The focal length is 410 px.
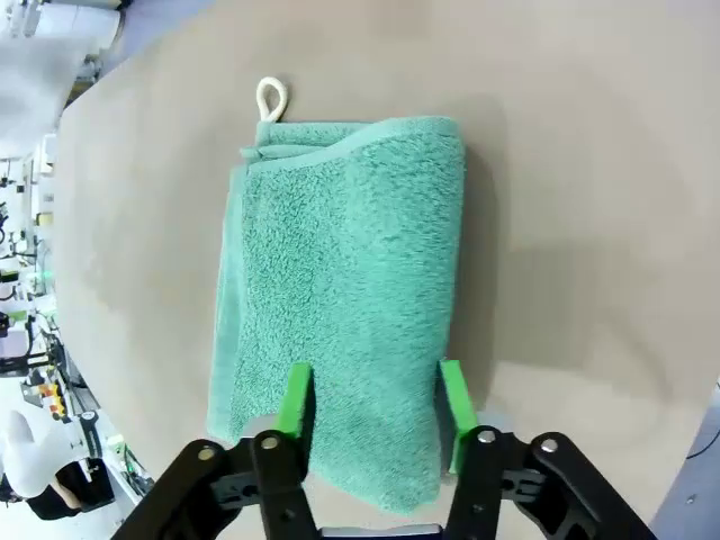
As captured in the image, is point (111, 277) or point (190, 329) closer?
point (190, 329)

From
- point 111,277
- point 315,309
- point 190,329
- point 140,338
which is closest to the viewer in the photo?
point 315,309

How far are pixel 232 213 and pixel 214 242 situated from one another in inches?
2.74

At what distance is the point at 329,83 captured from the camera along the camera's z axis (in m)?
0.23

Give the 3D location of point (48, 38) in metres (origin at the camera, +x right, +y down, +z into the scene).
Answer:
(-3.103, -2.364, 2.645)

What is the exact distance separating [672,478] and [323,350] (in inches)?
7.19

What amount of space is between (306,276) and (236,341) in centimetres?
8.4

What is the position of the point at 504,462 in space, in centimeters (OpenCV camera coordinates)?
(3.6, 4.7, 9.1)

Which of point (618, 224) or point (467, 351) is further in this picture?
point (467, 351)

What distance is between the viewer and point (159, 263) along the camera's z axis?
1.269ft

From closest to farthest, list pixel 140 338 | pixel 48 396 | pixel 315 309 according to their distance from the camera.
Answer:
pixel 315 309 < pixel 140 338 < pixel 48 396

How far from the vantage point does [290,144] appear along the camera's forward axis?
0.23 metres

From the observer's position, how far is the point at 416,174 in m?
0.15

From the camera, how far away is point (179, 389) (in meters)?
0.39

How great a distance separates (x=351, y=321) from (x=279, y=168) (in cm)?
9.9

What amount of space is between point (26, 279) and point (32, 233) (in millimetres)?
1158

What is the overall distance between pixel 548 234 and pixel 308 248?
0.379 ft

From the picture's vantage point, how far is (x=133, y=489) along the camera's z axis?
0.93 m

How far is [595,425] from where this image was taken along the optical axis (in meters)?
0.15

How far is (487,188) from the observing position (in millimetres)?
177

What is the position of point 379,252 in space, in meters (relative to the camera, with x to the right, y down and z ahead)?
(0.007, -0.010, 0.162)

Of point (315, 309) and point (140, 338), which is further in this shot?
point (140, 338)

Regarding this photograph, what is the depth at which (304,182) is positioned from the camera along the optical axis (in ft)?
0.68
